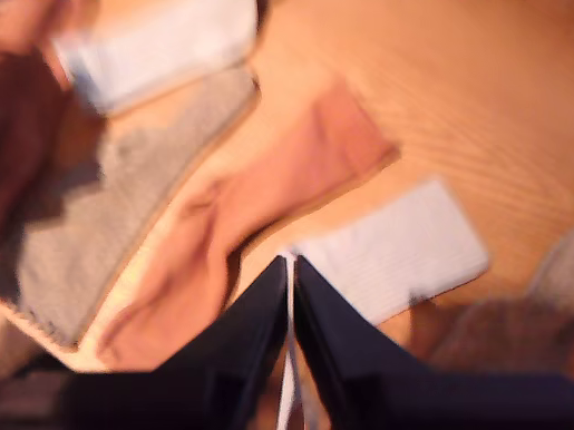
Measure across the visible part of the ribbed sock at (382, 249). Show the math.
True size ≈ 6.7 cm
Opposite edges: (366, 216), (409, 305)
Size in pixels = √((409 − 366)² + (305 − 216)²) = 99 px
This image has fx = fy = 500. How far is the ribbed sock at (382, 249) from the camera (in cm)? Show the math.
Distance = focal length × true size / size in pixels = 500 × 6.7 / 99 = 33.8 cm
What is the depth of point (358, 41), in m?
0.417
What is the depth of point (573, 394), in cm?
5.4
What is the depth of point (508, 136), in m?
0.387
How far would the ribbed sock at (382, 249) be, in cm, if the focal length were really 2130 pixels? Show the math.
Distance = focal length × true size / size in pixels = 2130 × 6.7 / 99 = 144.2 cm
